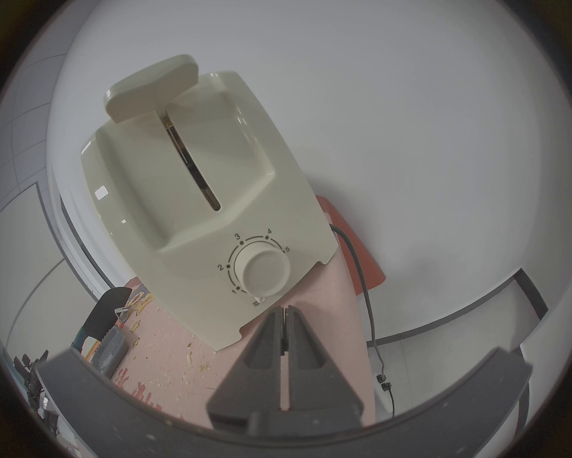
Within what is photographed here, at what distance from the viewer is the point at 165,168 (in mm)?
67

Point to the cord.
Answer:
[363, 283]

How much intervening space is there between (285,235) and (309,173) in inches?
7.77

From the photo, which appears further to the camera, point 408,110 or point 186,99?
point 408,110

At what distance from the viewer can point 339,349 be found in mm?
70

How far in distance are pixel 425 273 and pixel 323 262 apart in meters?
0.383

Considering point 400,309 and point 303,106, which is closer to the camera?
point 303,106

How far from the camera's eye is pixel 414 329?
41.5cm

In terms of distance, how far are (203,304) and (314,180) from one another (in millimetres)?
251

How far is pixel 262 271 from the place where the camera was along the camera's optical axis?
84 millimetres

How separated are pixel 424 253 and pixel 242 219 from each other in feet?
1.327

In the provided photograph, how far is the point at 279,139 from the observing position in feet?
0.315

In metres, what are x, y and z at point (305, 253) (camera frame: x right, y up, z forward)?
(0.015, -0.019, 0.113)

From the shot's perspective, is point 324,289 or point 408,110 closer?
point 324,289

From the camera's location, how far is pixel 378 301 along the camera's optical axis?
37.4 centimetres

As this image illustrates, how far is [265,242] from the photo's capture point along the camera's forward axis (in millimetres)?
94

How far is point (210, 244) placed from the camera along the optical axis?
0.259 ft

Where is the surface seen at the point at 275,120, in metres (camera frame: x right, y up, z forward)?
(-0.016, 0.184, 0.231)
